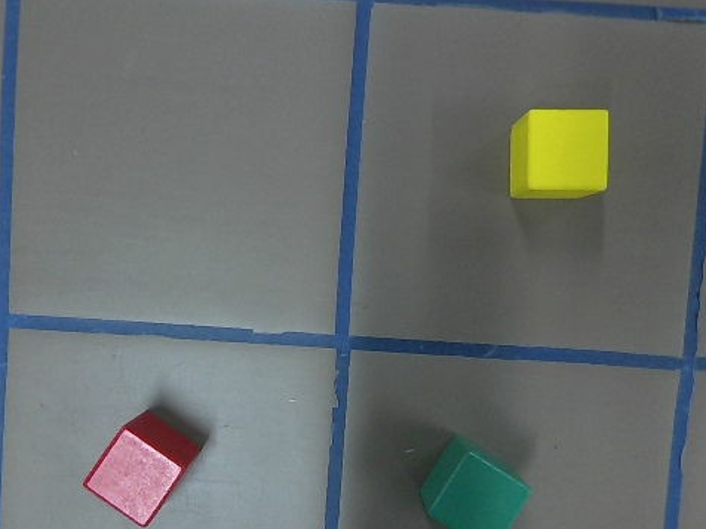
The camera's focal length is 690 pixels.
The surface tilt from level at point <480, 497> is 1 deg.
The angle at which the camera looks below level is 88 deg.
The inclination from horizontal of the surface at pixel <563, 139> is 2 deg.
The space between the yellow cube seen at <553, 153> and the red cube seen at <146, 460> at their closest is 0.268 m.
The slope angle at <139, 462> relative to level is 3 deg.
